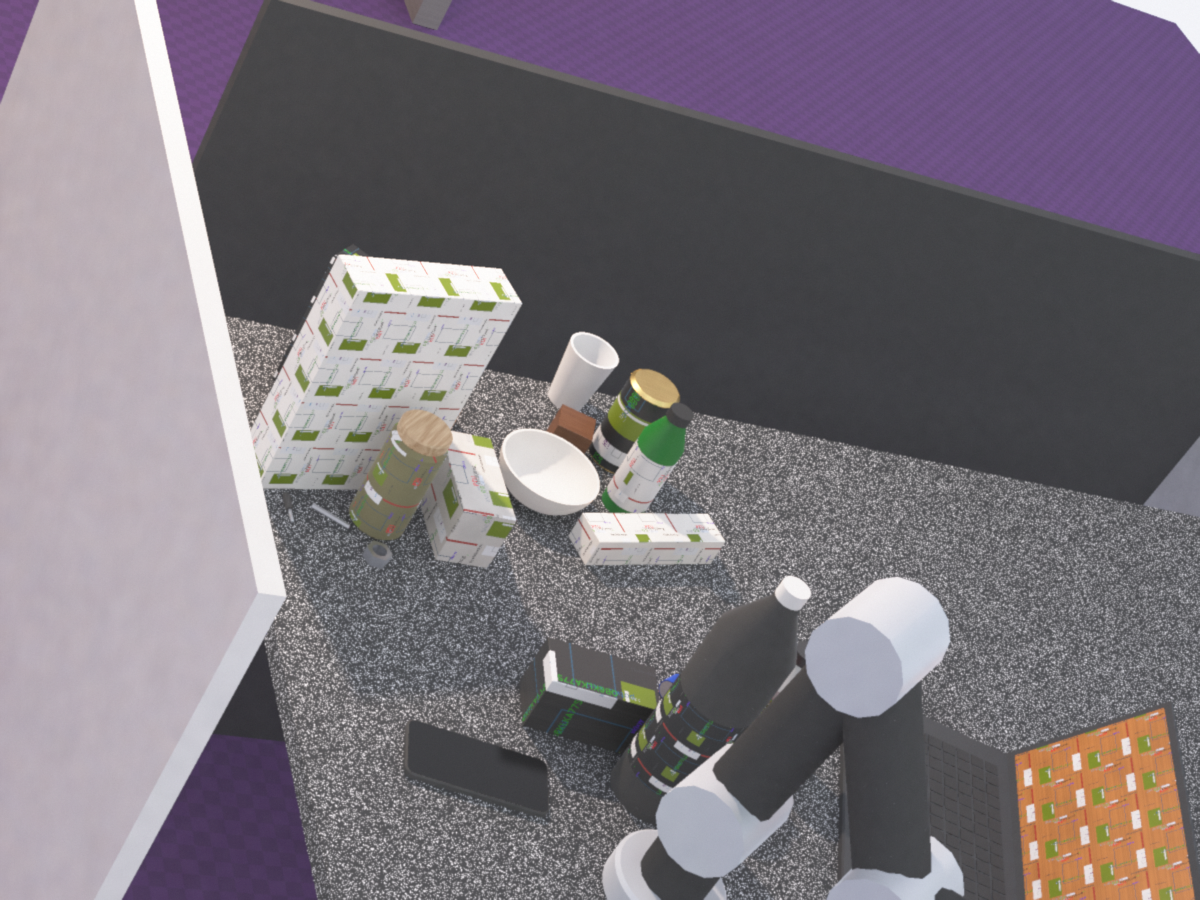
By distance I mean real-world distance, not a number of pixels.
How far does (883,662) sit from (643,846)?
395mm

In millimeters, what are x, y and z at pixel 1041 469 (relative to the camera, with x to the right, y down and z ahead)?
(685, 30, 3453)

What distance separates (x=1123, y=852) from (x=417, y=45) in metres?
1.22

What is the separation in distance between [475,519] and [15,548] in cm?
56.3

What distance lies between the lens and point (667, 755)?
7.259 ft

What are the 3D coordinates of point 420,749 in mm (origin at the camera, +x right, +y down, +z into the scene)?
(-175, 293, 2175)

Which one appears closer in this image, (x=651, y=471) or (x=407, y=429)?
(x=407, y=429)

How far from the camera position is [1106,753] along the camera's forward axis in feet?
8.31

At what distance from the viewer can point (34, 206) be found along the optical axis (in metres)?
2.12

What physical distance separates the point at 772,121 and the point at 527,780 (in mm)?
3956

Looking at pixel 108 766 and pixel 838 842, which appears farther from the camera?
pixel 838 842

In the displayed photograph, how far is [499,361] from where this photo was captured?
3.00 m

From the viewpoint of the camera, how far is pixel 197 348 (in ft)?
5.37

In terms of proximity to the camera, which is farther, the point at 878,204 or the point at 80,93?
the point at 878,204

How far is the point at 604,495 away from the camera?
2.64m

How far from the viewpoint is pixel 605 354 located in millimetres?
2743

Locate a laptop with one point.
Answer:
[1061,813]

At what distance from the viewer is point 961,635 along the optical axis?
9.130 feet
